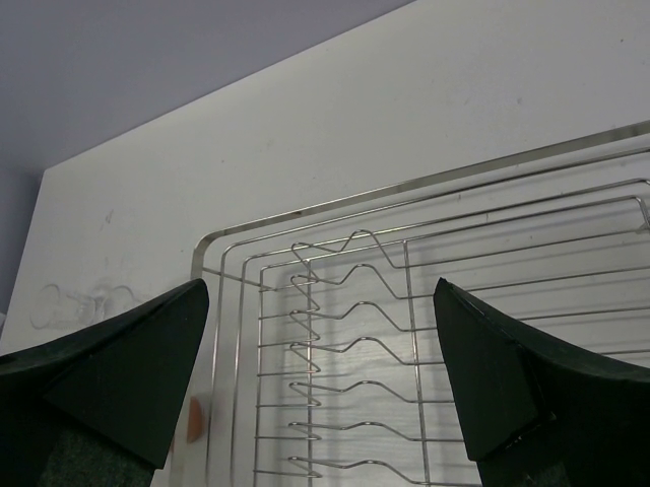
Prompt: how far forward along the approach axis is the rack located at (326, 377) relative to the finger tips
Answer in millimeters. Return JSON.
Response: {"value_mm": 73}

